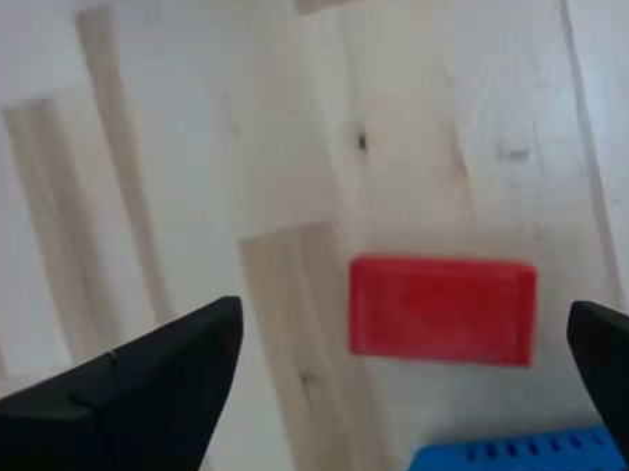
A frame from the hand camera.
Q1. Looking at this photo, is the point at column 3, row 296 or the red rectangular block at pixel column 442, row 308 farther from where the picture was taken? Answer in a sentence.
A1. Given the point at column 3, row 296 and the red rectangular block at pixel column 442, row 308, the farther one from the lens is the point at column 3, row 296.

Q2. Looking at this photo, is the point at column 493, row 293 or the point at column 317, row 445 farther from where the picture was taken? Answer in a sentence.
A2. Given the point at column 493, row 293 and the point at column 317, row 445, the farther one from the lens is the point at column 317, row 445.

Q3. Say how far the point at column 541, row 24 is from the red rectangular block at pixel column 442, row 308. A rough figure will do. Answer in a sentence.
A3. In the real scene, the point at column 541, row 24 and the red rectangular block at pixel column 442, row 308 are separated by 0.10 metres, point to point.

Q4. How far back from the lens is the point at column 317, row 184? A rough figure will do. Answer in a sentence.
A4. Measured from the camera, the point at column 317, row 184 is 0.17 metres away.

